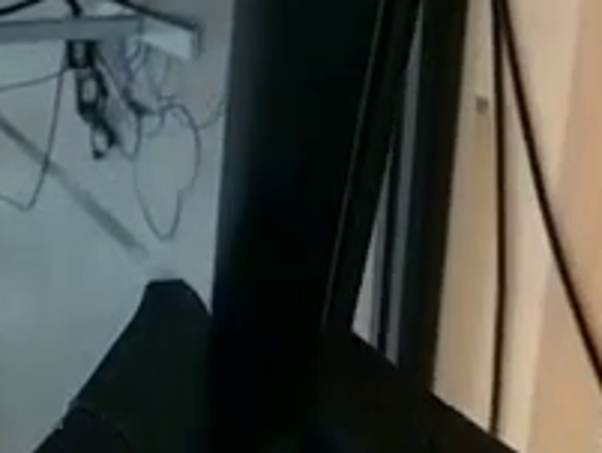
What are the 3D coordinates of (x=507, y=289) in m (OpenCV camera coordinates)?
(0.074, 0.022, 0.372)

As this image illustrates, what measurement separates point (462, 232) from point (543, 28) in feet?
0.29

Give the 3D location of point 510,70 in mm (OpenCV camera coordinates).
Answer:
(73, -55, 353)

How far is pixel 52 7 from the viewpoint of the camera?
10.133 ft

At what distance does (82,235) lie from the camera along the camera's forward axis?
11.718 feet

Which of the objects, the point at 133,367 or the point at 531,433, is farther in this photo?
the point at 531,433

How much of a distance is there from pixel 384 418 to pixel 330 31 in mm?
29

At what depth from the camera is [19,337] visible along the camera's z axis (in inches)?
166.12

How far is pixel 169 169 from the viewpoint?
280.1 centimetres

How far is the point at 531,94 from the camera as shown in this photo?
348 mm

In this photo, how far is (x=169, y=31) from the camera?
103.18 inches

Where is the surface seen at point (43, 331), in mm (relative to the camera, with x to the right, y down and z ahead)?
(-1100, 446, 4053)

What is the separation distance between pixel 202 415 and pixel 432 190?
1.061ft

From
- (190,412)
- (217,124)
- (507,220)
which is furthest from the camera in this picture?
(217,124)

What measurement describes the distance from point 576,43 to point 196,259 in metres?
2.45

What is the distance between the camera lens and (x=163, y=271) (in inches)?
115.98

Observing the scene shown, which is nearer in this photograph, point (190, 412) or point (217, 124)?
point (190, 412)

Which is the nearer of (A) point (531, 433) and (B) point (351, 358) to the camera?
(B) point (351, 358)

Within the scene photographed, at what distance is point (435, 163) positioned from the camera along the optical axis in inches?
15.24

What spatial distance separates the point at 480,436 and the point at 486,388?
325 millimetres

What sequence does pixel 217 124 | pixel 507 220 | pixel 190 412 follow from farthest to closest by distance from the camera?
pixel 217 124 > pixel 507 220 > pixel 190 412

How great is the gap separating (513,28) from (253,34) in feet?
0.97

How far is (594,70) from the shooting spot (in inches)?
12.74
